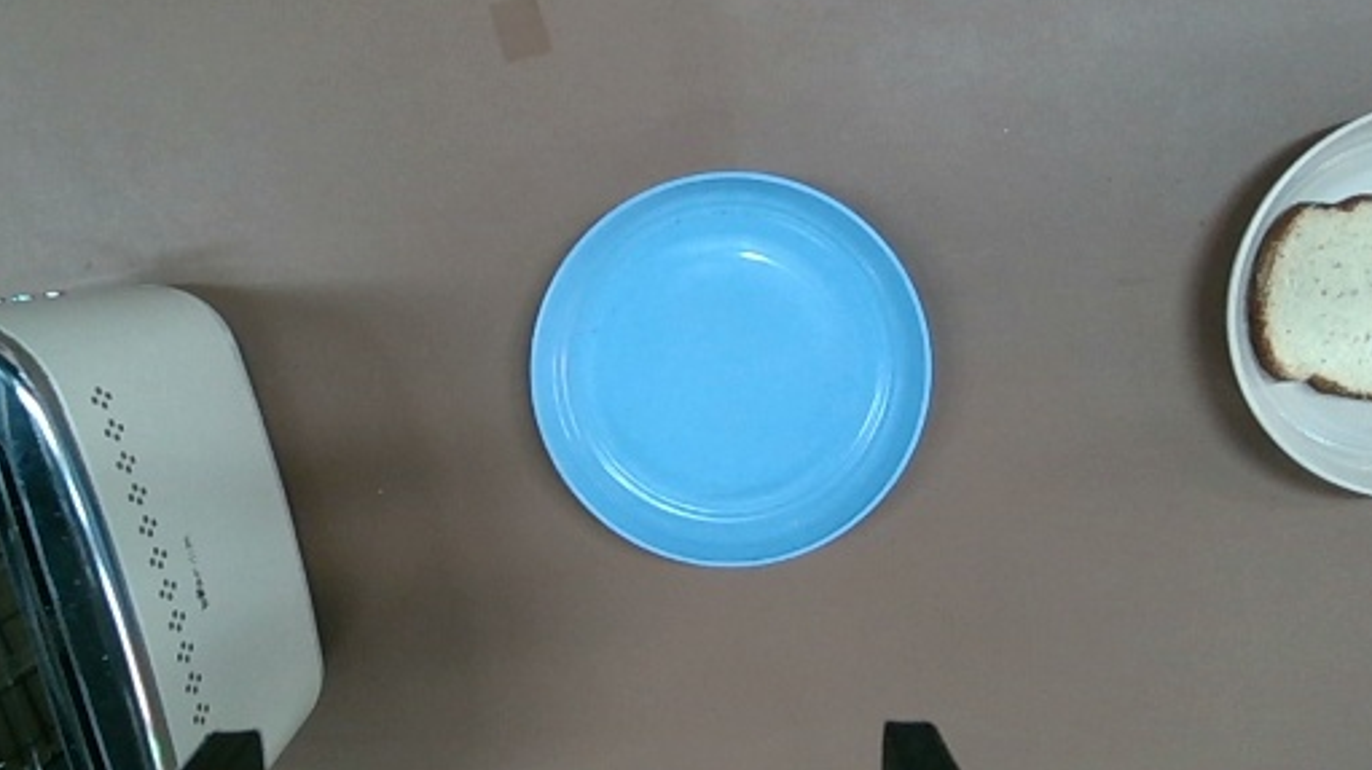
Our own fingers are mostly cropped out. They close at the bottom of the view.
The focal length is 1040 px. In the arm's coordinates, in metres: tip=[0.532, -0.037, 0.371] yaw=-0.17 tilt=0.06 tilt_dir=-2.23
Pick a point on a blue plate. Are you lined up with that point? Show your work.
Blue plate: pixel (731, 344)
Going straight down, the gripper lands at: (648, 372)
Gap right in the picture ≈ 0.042 m
Gap up in the picture ≈ 0.013 m
Picture right, in the arm's axes = (cos(yaw), sin(yaw)) = (cos(-0.17), sin(-0.17)) = (0.986, -0.169)
Picture up, in the arm's axes = (-sin(yaw), cos(yaw)) = (0.169, 0.986)
Move = gap right * picture right + gap up * picture up = 0.042 * (0.986, -0.169) + 0.013 * (0.169, 0.986) = (0.044, 0.006) m
Target = tip + move = (0.532, -0.037) + (0.044, 0.006) = (0.576, -0.031) m
Length of the move = sqrt(0.044^2 + 0.006^2) = 0.044 m
Lined up (within 0.02 m)? 0.044 >= 0.02, so no
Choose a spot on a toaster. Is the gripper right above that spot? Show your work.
Toaster: pixel (44, 465)
Going straight down, the gripper lands at: (648, 372)
Gap right in the picture ≈ -0.210 m
Gap up in the picture ≈ -0.002 m
Picture right, in the arm's axes = (cos(yaw), sin(yaw)) = (cos(-0.17), sin(-0.17)) = (0.986, -0.169)
Picture up, in the arm's axes = (-sin(yaw), cos(yaw)) = (0.169, 0.986)
Move = gap right * picture right + gap up * picture up = -0.210 * (0.986, -0.169) + (-0.002) * (0.169, 0.986) = (-0.207, 0.034) m
Target = tip + move = (0.532, -0.037) + (-0.207, 0.034) = (0.325, -0.003) m
Length of the move = sqrt((-0.207)^2 + 0.034^2) = 0.210 m
Lined up (within 0.02 m)? 0.210 >= 0.02, so no
